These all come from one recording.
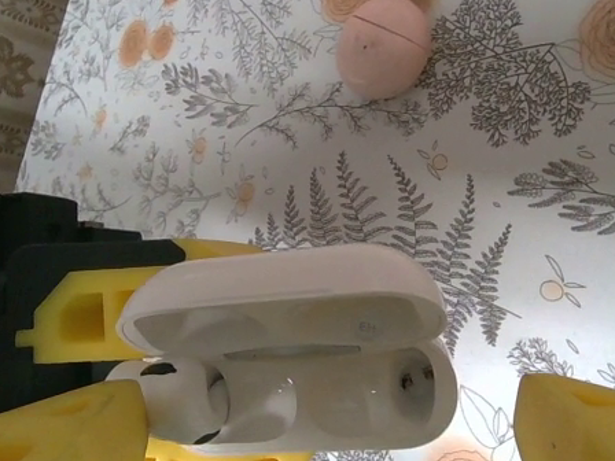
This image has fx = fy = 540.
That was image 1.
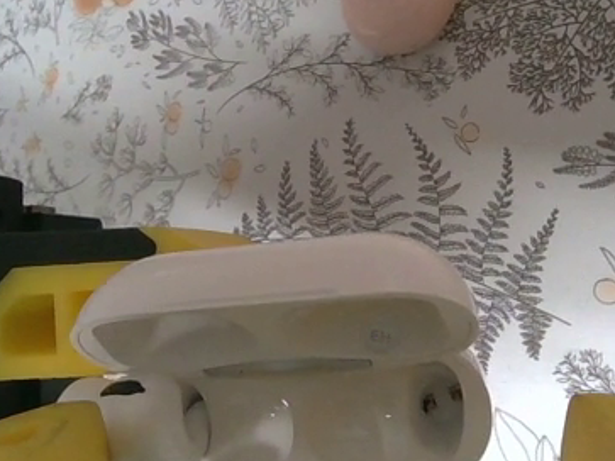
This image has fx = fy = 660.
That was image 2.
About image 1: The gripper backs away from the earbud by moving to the right.
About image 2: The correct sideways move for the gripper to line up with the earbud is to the left.
